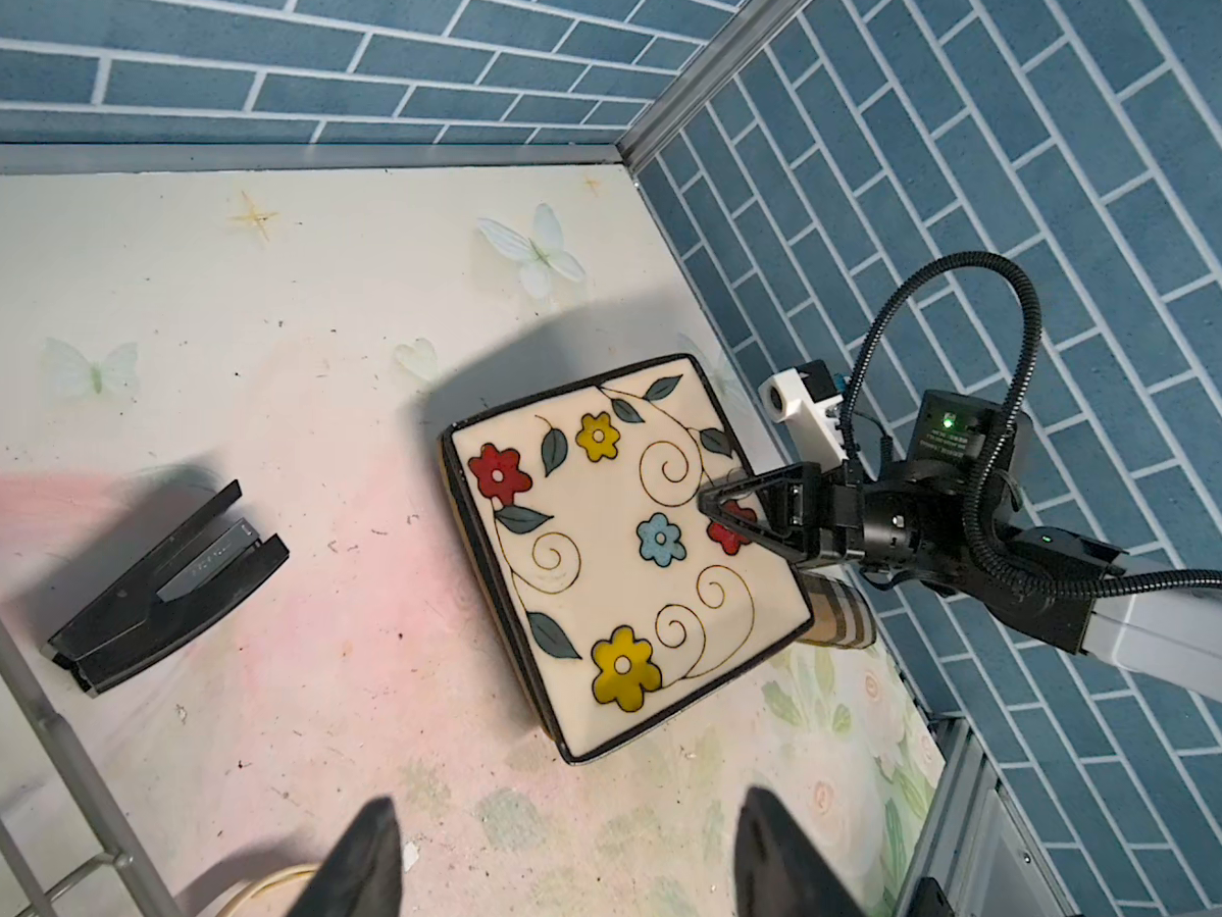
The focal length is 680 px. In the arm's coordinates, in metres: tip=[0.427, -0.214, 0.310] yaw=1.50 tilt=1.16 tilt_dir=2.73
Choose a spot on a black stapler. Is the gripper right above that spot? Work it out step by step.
Black stapler: at (207, 565)
Going straight down, the gripper lands at: (147, 860)
Gap right in the image: about -0.011 m (as if seen from straight overhead; perspective puts the point's pixel right of the landing spot)
Gap up in the image: about 0.114 m
Image right, in the arm's axes = (cos(yaw), sin(yaw)) = (cos(1.50), sin(1.50)) = (0.071, 0.997)
Image up, in the arm's axes = (-sin(yaw), cos(yaw)) = (-0.997, 0.071)
Move = gap right * image right + gap up * image up = -0.011 * (0.071, 0.997) + 0.114 * (-0.997, 0.071) = (-0.114, -0.003) m
Goal = tip + move = (0.427, -0.214) + (-0.114, -0.003) = (0.313, -0.217) m
Distance to move = sqrt((-0.114)^2 + (-0.003)^2) = 0.114 m
Lined up (within 0.02 m)? 0.114 >= 0.02, so no
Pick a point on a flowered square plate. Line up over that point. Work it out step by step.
Flowered square plate: at (635, 600)
Going straight down, the gripper lands at: (147, 860)
Gap right in the image: about 0.248 m
Gap up in the image: about 0.142 m
Image right, in the arm's axes = (cos(yaw), sin(yaw)) = (cos(1.50), sin(1.50)) = (0.071, 0.997)
Image up, in the arm's axes = (-sin(yaw), cos(yaw)) = (-0.997, 0.071)
Move = gap right * image right + gap up * image up = 0.248 * (0.071, 0.997) + 0.142 * (-0.997, 0.071) = (-0.124, 0.257) m
Goal = tip + move = (0.427, -0.214) + (-0.124, 0.257) = (0.303, 0.043) m
Distance to move = sqrt((-0.124)^2 + 0.257^2) = 0.285 m
Lined up to begin with (within 0.02 m)? 0.285 >= 0.02, so no
